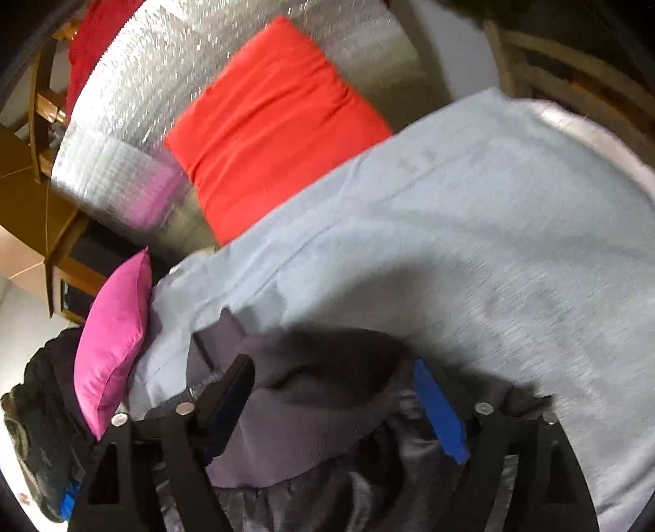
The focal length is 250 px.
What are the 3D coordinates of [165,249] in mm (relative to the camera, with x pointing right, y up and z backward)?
(-601, 144, -760)

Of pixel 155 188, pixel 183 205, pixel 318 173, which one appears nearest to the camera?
pixel 318 173

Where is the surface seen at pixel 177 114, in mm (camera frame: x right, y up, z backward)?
(-358, 405, -396)

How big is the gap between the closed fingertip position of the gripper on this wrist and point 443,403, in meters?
0.064

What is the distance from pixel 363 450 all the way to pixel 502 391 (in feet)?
0.307

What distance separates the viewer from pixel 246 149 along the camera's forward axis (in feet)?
1.224

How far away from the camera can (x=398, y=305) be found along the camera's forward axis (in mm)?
197

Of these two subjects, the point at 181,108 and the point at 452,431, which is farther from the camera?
the point at 181,108

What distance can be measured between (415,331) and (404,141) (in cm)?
24.0

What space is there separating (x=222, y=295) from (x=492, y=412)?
382 mm

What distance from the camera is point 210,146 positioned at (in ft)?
1.312

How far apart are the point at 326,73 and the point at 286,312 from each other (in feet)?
1.276

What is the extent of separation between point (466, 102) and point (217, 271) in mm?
457

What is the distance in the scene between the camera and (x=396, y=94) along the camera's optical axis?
437 mm

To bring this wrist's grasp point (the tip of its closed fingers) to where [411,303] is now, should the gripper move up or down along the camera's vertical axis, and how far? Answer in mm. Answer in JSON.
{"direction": "up", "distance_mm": 26}

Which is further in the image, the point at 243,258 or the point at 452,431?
the point at 243,258

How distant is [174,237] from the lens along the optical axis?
733mm

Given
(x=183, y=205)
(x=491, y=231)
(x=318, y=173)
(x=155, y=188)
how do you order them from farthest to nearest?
(x=183, y=205)
(x=155, y=188)
(x=318, y=173)
(x=491, y=231)

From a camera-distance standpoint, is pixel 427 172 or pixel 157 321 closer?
pixel 427 172

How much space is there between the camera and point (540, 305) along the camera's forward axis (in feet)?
0.420

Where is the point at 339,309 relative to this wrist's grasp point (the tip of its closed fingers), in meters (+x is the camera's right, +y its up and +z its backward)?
(0.006, 0.018, -0.102)

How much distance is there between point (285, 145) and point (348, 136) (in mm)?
102

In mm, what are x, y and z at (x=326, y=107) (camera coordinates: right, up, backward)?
(-9, 287, -323)

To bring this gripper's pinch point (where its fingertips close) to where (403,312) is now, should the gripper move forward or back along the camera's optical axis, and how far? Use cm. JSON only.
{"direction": "forward", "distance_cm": 6.2}

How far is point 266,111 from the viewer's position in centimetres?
34.1

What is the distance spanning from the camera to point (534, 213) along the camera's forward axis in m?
0.151

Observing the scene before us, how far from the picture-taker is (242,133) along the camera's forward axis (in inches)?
14.44
